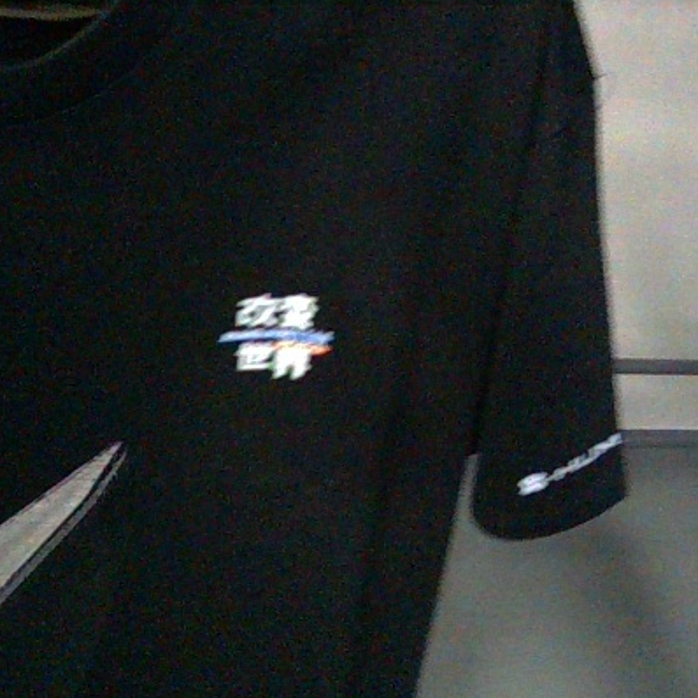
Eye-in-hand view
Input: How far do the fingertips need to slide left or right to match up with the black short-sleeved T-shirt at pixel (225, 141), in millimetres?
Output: left: 54
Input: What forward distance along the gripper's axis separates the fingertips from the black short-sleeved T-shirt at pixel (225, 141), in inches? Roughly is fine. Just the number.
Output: 7
